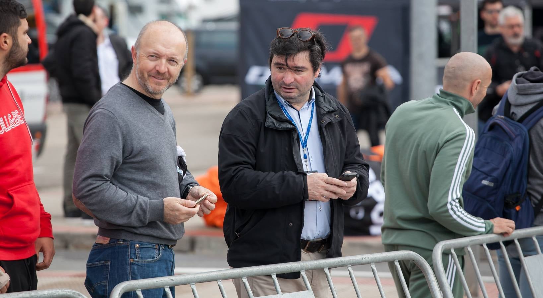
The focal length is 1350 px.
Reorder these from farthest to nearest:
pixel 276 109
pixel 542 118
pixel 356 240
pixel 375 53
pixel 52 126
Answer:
pixel 52 126, pixel 375 53, pixel 356 240, pixel 542 118, pixel 276 109

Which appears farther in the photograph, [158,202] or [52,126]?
[52,126]

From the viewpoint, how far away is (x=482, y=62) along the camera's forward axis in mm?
7184

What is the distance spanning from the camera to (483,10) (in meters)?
16.2

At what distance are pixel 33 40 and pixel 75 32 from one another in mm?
5717

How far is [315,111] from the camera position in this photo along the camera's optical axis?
6.66m

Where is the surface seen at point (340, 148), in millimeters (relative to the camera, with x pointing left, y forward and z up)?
(-341, 6691, 1)

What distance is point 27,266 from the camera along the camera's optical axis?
5.88m

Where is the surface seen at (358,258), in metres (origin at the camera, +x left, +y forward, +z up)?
(-0.40, 6.29, -0.51)

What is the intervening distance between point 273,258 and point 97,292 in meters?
0.87

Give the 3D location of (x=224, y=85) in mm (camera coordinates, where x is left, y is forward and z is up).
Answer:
(1965, 56094, 2631)

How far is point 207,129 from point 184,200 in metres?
28.4

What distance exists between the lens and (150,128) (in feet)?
19.3

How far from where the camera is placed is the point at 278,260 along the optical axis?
20.6 ft

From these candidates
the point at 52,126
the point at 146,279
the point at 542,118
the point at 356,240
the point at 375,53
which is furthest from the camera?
the point at 52,126

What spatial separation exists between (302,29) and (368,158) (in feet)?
24.9

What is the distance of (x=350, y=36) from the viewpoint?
18.2 metres

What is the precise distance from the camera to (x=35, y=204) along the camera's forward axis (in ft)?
19.2

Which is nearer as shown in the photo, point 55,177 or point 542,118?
point 542,118

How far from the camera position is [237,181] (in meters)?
6.21

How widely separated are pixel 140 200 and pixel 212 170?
8.49 meters

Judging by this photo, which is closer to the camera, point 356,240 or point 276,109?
point 276,109

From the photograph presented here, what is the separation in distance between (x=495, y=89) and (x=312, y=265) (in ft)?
26.5
